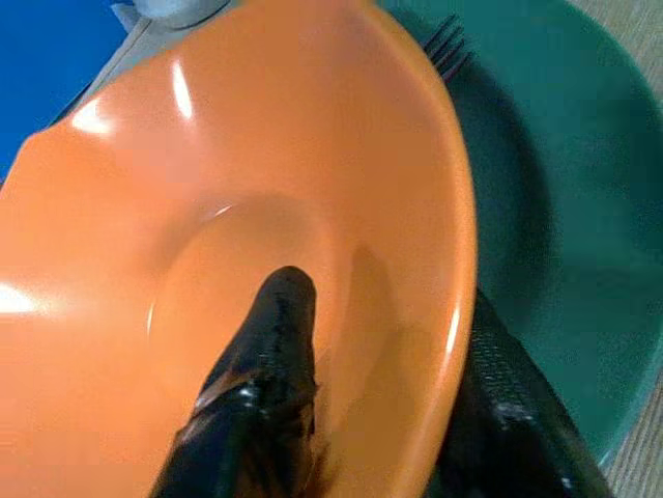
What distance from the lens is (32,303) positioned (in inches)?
6.41

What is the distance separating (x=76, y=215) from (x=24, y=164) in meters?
0.027

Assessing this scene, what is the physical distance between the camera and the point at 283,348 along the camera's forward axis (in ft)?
0.225

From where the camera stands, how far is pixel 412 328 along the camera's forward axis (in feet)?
0.221

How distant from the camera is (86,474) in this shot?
133mm

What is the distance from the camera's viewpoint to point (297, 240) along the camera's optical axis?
0.457 feet

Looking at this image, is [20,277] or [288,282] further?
[20,277]

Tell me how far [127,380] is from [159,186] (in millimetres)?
75

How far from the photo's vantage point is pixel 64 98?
33.0cm

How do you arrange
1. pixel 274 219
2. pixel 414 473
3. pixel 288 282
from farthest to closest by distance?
pixel 274 219, pixel 288 282, pixel 414 473

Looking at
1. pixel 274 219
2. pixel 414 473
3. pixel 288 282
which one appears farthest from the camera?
pixel 274 219

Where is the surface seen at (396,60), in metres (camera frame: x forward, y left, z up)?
(0.078, -0.012, 0.034)

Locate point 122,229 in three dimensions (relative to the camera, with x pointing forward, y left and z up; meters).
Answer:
(0.172, 0.085, 0.007)

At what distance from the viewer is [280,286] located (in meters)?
0.081

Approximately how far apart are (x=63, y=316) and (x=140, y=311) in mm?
29

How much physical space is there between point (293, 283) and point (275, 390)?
0.079ft

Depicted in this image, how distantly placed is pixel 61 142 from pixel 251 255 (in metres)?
0.095

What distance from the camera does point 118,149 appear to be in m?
0.171

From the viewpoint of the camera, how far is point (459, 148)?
6.6 cm

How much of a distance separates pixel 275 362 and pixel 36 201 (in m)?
0.155

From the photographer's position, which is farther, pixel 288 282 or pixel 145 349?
pixel 145 349

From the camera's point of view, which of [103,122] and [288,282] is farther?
[103,122]

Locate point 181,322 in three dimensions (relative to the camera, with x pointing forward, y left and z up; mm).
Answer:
(155, 55, -28)
